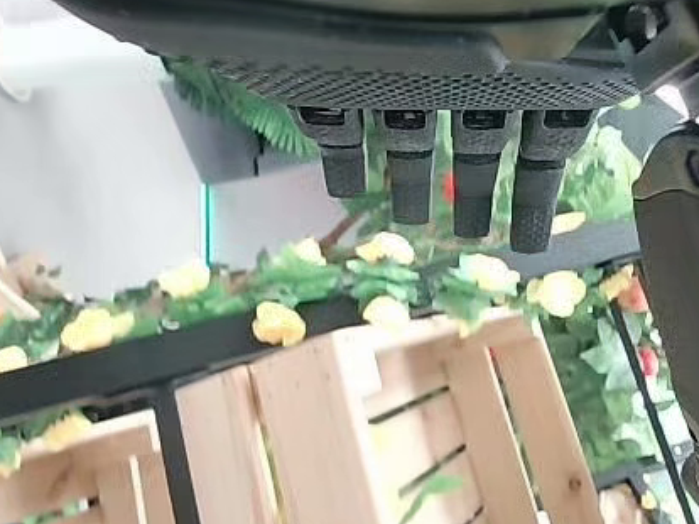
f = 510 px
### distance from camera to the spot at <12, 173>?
Looks like 146.5 cm.

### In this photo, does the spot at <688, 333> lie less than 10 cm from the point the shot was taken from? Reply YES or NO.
YES

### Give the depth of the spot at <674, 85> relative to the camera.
Estimated at 5.9 cm.

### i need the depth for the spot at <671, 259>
Its depth is about 7.7 cm.

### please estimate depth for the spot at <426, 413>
Maybe 56.0 cm.

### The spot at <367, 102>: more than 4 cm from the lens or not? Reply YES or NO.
YES

